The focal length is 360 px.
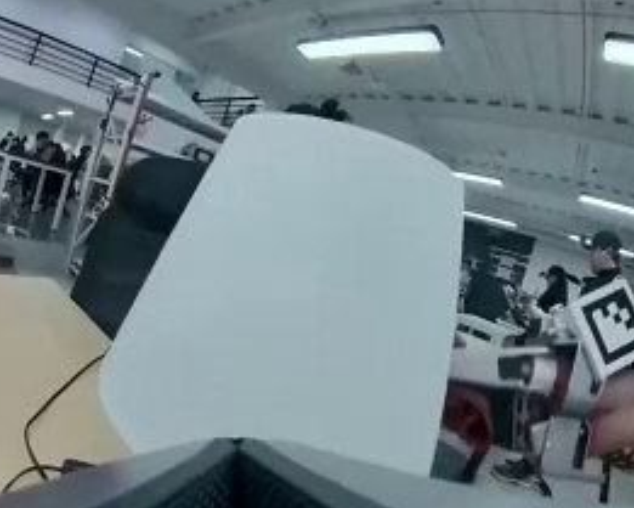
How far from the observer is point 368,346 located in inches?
6.53

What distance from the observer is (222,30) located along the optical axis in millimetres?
3123

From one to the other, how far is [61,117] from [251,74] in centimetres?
243.7

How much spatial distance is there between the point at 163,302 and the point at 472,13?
3001mm

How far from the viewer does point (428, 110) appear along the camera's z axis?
3990 mm

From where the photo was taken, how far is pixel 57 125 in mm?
3681

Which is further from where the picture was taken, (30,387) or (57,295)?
(57,295)

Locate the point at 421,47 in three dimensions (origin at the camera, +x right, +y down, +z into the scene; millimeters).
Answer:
(755, -1392, 2364)

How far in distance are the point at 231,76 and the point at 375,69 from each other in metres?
1.579

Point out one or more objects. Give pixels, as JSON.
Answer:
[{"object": "dark cord", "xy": [35, 416]}]

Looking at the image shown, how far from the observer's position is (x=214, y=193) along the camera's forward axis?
0.607 feet

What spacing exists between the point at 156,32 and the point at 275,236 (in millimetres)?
4019

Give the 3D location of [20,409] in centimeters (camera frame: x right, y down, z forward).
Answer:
(-36.0, 20.0, 34.2)

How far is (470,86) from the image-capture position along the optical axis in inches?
133.33

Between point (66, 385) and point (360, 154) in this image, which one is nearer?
point (360, 154)

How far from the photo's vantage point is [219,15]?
10.202 feet

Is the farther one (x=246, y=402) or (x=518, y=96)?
(x=518, y=96)

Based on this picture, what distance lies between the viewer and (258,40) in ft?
11.333
